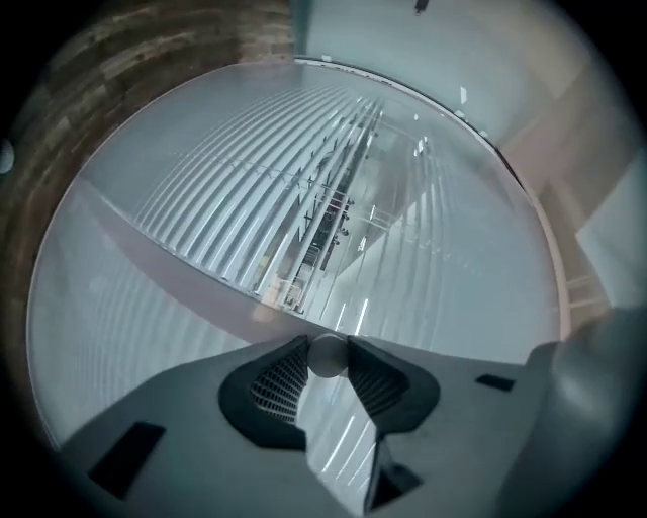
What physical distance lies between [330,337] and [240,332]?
6.9 centimetres

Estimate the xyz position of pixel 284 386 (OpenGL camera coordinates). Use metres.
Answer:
(-0.022, -0.070, -0.068)

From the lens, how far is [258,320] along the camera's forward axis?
10.5 centimetres

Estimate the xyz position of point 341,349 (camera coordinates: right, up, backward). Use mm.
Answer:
(12, -64, -99)

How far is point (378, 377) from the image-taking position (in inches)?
2.47

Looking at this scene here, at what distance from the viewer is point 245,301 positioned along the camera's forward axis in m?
0.11

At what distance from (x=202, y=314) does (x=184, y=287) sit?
29mm

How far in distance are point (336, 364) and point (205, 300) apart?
114 mm

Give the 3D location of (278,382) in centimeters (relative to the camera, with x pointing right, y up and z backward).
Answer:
(-2.3, -6.2, -6.3)

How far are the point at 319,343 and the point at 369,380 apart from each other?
41 mm

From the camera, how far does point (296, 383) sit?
81mm

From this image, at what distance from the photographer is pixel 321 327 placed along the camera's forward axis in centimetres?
11.8

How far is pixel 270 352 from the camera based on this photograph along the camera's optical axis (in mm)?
73

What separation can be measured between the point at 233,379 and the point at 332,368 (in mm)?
75

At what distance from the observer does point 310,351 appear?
0.10 metres

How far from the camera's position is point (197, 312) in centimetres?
10.2

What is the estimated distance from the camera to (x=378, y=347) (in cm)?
8.0
